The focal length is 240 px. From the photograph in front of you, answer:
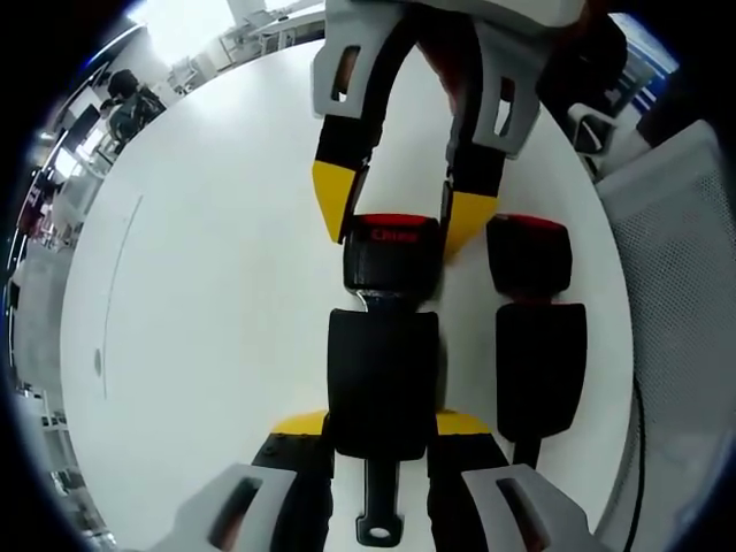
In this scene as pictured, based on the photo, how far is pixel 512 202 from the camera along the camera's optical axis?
0.151 m

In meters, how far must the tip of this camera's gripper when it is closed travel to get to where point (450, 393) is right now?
0.038

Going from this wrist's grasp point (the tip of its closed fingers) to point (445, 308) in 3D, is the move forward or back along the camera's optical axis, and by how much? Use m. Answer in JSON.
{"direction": "forward", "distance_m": 0.021}

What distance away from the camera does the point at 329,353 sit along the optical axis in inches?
4.17

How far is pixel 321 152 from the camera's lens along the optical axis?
0.094 m

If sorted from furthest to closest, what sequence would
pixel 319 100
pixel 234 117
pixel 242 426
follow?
pixel 234 117, pixel 242 426, pixel 319 100

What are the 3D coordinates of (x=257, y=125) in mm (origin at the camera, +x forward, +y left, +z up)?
(198, 136, 186)

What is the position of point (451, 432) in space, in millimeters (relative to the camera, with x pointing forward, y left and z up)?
(77, -27, -52)

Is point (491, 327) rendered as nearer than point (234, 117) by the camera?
Yes

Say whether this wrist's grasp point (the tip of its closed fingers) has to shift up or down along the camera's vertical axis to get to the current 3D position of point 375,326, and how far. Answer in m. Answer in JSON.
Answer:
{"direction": "up", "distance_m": 0.044}

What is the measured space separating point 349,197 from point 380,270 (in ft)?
0.128

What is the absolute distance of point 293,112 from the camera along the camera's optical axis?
0.197m

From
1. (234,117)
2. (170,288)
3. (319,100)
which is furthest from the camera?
(234,117)

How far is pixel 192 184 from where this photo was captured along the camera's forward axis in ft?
0.607

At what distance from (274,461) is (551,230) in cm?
17.1

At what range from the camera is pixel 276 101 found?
21.0cm

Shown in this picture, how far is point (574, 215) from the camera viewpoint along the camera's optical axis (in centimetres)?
14.6

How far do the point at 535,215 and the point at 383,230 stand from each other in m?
0.120

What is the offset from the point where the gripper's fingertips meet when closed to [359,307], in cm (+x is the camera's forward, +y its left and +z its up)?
(2.5, 1.5, 5.0)

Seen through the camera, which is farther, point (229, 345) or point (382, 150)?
point (382, 150)

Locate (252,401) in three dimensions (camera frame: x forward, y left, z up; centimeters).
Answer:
(13.0, 8.2, -7.0)

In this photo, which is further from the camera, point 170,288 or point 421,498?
point 170,288

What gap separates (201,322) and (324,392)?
0.108 meters

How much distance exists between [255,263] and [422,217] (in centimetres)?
11.4

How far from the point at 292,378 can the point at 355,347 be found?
0.188ft

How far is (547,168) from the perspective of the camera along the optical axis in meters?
0.159

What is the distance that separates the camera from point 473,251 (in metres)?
0.144
